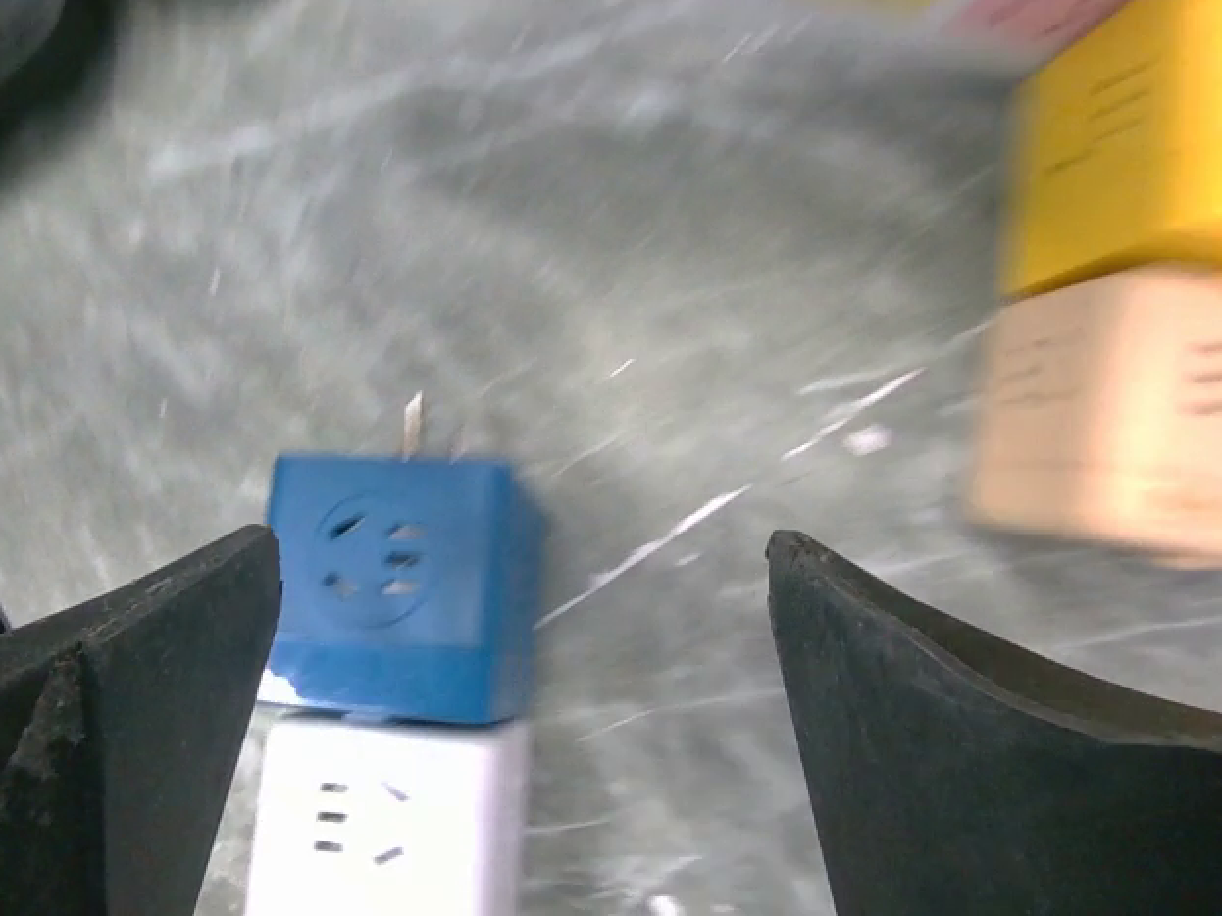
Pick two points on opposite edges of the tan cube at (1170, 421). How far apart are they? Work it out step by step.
True span ≈ 5.9 cm
Edge pixels: (1156, 551), (1188, 270)
Span in the image = sqrt((1188 - 1156)^2 + (551 - 270)^2) = 283 px
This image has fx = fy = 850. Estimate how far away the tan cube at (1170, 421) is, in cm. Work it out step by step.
Distance = focal length * true span / span in the image = 850 * 5.9 / 283 = 17.7 cm
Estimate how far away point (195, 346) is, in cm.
27.6
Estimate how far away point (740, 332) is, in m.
0.251
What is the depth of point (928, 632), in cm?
9.6
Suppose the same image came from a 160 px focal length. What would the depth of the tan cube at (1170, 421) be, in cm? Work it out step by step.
Distance = focal length * true span / span in the image = 160 * 5.9 / 283 = 3.3 cm
